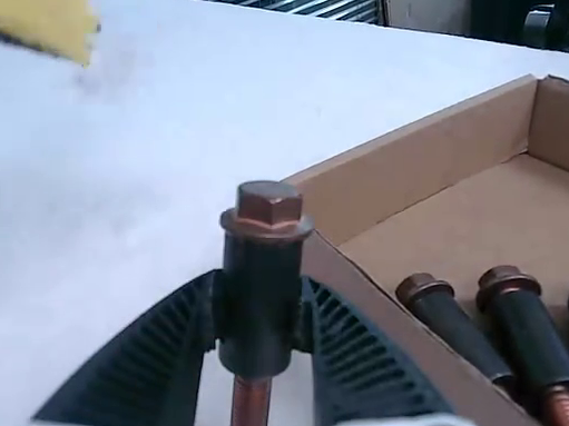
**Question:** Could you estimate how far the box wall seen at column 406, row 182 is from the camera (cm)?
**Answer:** 23.7

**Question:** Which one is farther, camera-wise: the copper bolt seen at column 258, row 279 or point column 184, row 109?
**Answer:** point column 184, row 109

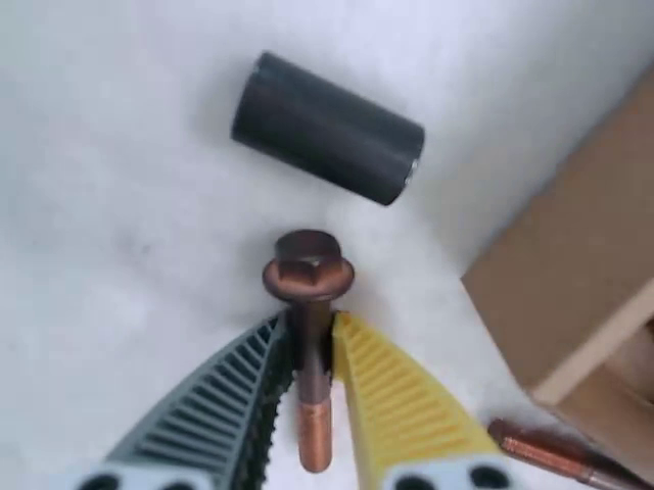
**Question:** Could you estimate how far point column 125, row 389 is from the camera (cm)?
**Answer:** 13.2

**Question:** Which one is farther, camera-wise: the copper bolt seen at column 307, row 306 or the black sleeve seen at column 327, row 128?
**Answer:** copper bolt

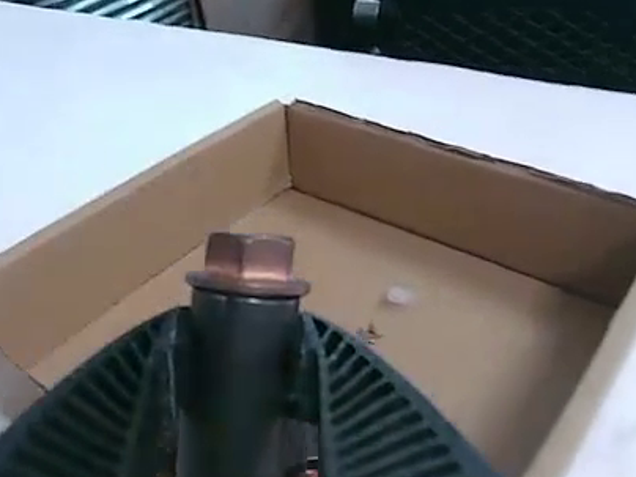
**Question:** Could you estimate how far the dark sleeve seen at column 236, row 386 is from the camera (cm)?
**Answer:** 12.3

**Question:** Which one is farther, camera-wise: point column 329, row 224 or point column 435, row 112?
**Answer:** point column 435, row 112

